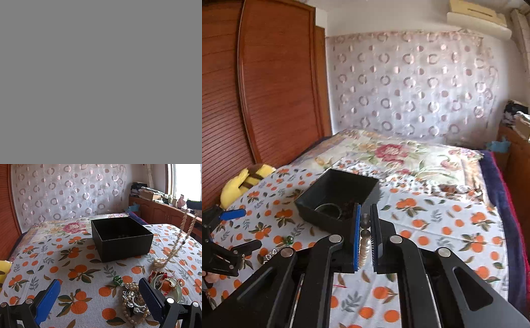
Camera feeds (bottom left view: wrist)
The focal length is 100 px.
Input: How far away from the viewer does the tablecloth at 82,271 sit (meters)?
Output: 0.206 m, roughly.
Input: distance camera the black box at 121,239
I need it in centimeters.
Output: The black box at 121,239 sits about 20.1 cm away.
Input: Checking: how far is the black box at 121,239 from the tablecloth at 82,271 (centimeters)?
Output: Best guess: 10.1 cm.
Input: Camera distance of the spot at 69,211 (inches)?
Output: The camera is 75.8 in from the spot at 69,211.
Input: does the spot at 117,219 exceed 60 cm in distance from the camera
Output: No.
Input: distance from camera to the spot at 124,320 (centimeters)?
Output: Approximately 11.8 cm.
